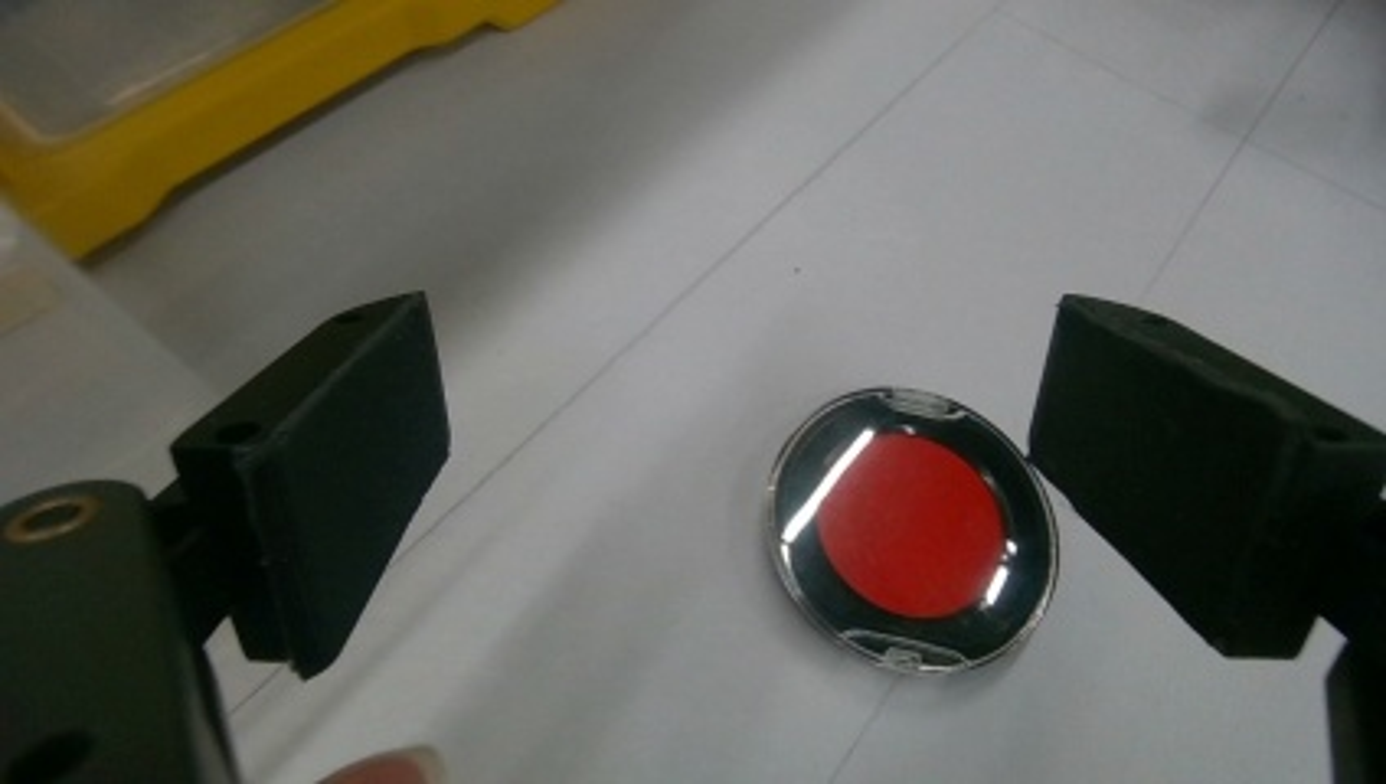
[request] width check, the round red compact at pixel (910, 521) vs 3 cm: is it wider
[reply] Yep.
